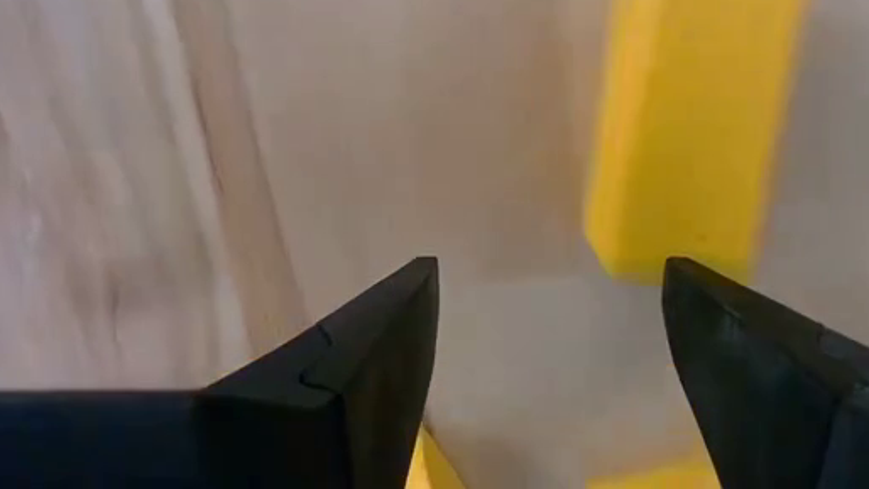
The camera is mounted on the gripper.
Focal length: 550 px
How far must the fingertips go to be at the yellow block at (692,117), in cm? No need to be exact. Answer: About 4 centimetres
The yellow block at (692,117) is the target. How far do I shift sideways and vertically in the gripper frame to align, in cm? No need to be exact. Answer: Right by 2 centimetres / up by 3 centimetres
